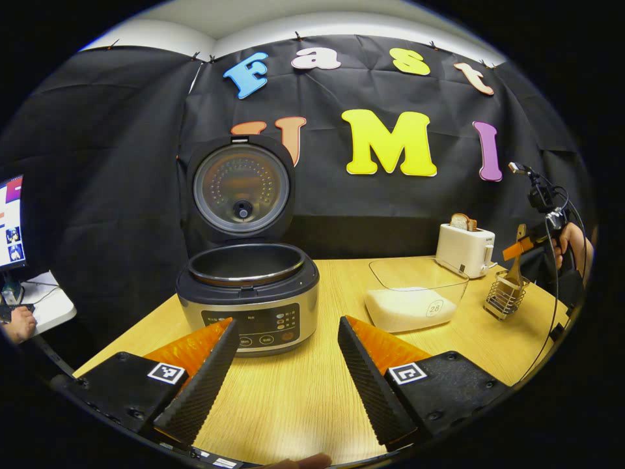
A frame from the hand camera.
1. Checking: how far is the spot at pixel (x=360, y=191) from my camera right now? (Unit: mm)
662 mm.
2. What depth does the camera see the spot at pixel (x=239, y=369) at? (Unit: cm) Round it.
21 cm.
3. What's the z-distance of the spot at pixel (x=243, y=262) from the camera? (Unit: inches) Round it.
13 in.
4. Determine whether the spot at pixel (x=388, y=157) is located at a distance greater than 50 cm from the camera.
Yes.
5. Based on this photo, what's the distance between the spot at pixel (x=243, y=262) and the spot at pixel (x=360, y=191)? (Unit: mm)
479 mm.
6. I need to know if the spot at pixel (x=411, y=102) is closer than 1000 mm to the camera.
Yes.
